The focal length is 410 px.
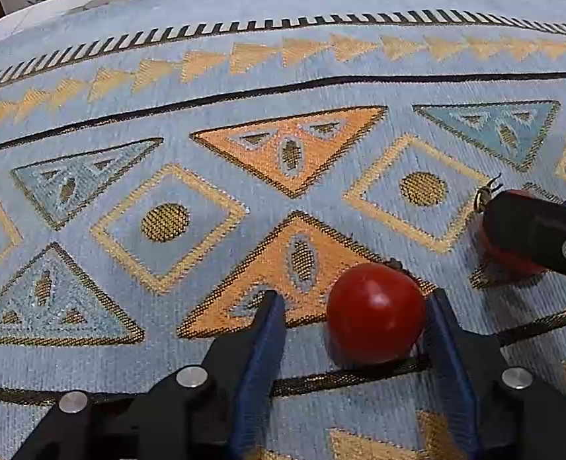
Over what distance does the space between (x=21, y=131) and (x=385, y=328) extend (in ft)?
0.680

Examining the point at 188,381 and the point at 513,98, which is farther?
the point at 513,98

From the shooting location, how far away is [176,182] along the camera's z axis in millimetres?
159

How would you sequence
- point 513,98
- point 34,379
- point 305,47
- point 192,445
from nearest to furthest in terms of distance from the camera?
point 192,445 < point 34,379 < point 513,98 < point 305,47

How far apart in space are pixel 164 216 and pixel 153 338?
0.047 metres

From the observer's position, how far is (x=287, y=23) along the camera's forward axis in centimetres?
22.7

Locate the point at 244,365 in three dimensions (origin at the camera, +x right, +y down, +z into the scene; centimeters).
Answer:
(-0.9, 3.1, 8.9)

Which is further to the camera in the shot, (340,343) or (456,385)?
(340,343)

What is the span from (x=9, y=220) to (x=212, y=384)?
0.452 ft

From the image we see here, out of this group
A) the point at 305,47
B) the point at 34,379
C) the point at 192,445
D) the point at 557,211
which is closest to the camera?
the point at 192,445

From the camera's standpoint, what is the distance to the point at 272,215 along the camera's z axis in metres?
0.148

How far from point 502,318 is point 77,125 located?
8.10 inches

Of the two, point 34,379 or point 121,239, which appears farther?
point 121,239

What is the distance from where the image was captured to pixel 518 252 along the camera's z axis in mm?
105

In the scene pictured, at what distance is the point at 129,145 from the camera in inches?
6.79

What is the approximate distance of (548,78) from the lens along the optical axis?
183mm

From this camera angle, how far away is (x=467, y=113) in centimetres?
17.1

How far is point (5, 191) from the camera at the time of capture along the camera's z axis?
0.166m

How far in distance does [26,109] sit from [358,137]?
0.621 ft

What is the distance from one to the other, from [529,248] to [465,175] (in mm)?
62

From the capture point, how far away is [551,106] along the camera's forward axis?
0.562 ft

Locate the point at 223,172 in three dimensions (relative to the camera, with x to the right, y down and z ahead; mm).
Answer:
(-24, -22, 160)

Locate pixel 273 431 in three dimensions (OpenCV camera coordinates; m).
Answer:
(-0.005, 0.059, 0.110)
